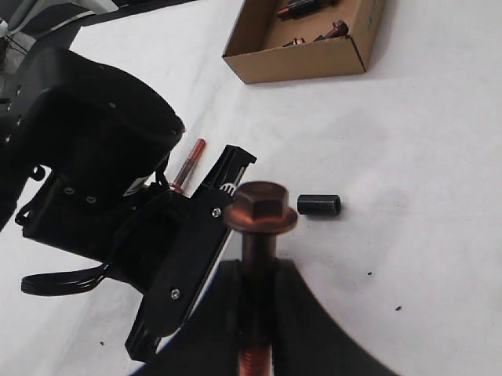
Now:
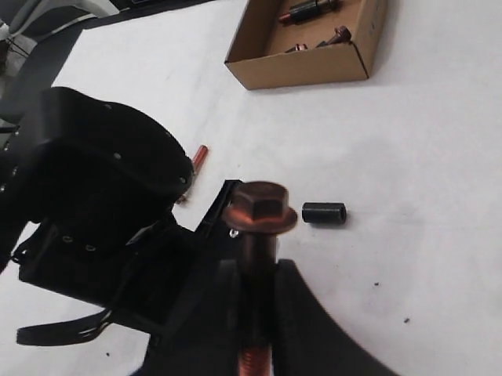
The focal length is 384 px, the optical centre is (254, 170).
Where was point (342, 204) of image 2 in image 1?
[336, 196]
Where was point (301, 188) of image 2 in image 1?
[296, 179]
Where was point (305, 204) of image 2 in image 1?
[300, 196]
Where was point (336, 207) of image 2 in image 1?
[330, 199]
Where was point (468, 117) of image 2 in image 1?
[462, 110]
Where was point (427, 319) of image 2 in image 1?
[419, 308]
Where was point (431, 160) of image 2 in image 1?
[425, 153]
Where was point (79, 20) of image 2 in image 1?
[78, 17]
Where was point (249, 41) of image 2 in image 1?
[247, 36]
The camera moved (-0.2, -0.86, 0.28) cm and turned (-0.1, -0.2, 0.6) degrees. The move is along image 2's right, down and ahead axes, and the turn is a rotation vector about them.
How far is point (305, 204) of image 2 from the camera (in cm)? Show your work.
In image 1: (300, 196)
Lens distortion: small
Without the rotation = (300, 196) rotated by (0.1, 0.2, -0.6) degrees = (302, 195)
Shift in y = 195 - 204 = -9 px, too small to triangulate
Depth by eye ≈ 32.8 cm
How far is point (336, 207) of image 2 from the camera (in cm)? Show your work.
In image 1: (330, 199)
Lens distortion: small
Without the rotation = (330, 199) rotated by (0.1, 0.2, -0.6) degrees = (332, 198)
Shift in y = 198 - 207 = -9 px, too small to triangulate
Depth by eye ≈ 31.0 cm
